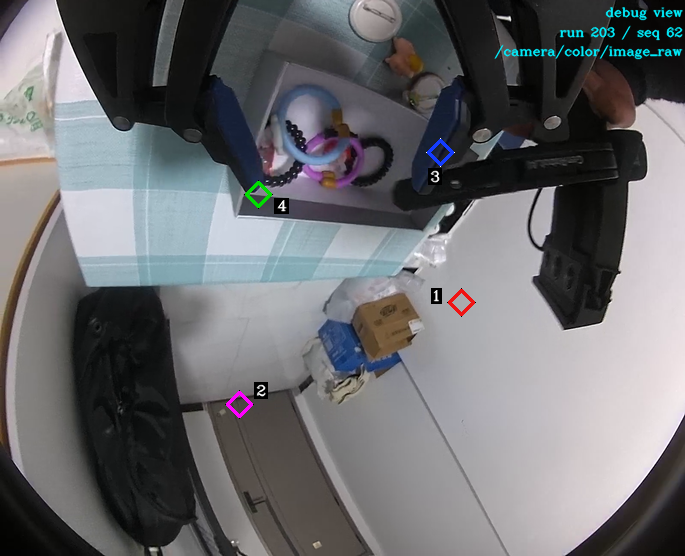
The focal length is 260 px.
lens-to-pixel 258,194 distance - 18 centimetres.
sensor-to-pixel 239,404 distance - 200 centimetres.
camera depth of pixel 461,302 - 108 centimetres.
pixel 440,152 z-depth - 8 centimetres.
